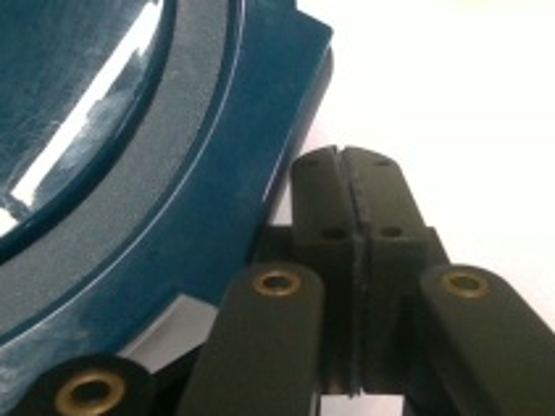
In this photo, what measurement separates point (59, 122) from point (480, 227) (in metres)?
0.117

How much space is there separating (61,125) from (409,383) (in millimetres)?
85

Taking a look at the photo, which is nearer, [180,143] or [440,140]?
[180,143]

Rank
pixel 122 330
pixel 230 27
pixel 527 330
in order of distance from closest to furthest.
1. pixel 527 330
2. pixel 122 330
3. pixel 230 27

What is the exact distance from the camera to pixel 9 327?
9.9 cm

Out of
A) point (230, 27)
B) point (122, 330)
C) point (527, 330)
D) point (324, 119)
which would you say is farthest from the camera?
point (324, 119)

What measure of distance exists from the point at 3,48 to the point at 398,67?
11.0 centimetres

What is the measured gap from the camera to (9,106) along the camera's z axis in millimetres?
124

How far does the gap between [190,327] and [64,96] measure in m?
0.059

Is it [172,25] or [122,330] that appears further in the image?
[172,25]

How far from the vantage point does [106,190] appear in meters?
0.111

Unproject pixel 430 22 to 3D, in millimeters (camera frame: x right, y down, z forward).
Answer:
(50, -60, 183)

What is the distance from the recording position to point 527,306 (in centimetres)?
7.2

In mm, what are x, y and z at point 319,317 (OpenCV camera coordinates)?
(5, 14, 72)

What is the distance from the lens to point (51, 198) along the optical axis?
108 millimetres

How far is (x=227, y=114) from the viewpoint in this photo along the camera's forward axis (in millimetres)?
112

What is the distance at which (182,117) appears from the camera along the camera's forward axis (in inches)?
4.57

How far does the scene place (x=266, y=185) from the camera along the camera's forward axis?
0.104 metres

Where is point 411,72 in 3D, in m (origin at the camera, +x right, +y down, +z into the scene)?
(0.042, -0.042, 0.177)

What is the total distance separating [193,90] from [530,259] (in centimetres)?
11.1

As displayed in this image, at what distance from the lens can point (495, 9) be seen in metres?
0.190

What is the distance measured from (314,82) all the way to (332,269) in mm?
45
